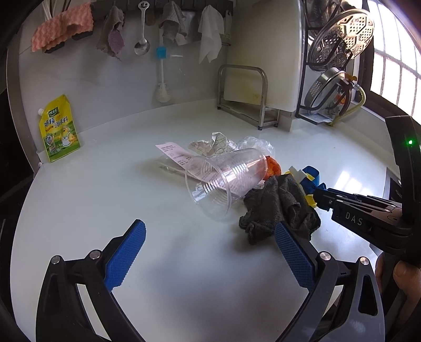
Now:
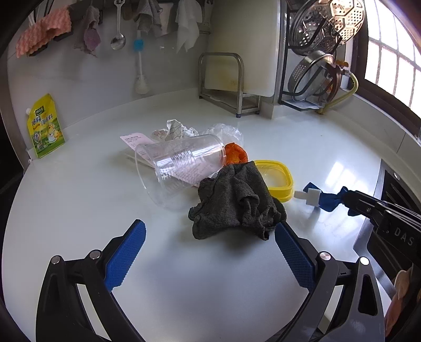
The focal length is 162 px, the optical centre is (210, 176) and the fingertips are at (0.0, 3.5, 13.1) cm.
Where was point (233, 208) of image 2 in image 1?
[282, 215]
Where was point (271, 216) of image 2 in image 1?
[310, 221]
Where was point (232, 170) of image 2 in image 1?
[276, 181]
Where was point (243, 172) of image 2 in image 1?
[286, 184]
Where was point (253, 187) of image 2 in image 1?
[295, 196]
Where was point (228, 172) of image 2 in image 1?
[274, 184]
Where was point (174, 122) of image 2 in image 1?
[218, 135]
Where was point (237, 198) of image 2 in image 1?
[284, 206]
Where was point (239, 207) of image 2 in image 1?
[284, 214]
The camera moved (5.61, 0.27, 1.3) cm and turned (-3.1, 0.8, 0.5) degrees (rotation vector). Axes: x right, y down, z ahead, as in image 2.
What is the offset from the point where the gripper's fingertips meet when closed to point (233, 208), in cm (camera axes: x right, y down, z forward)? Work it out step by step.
Match in image 1: (282, 215)
Lens distortion: too large to triangulate
Depth by eye ≈ 15.3 cm
Right of the camera = (x - centre x) · depth / focal length = (233 - 210) · 15.3 / 162 = 2.2 cm
Down from the camera = (y - centre y) · depth / focal length = (208 - 176) · 15.3 / 162 = 3.0 cm
From the fingertips = (right, down, depth) - fingertips = (2.2, 3.0, 15.3) - (0.0, 3.5, 13.1) = (2.2, -0.5, 2.2) cm
If I closed now, would that point be between the fingertips? no
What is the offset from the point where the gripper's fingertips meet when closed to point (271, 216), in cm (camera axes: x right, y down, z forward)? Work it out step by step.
Match in image 1: (310, 221)
Lens distortion: too large to triangulate
Depth by eye ≈ 15.2 cm
Right of the camera ≈ 6.1 cm
Down from the camera ≈ 4.1 cm
From the fingertips = (right, down, depth) - fingertips = (6.1, 4.1, 15.2) - (0.0, 3.5, 13.1) = (6.1, 0.6, 2.1) cm
If I closed now, would that point be between the fingertips? no
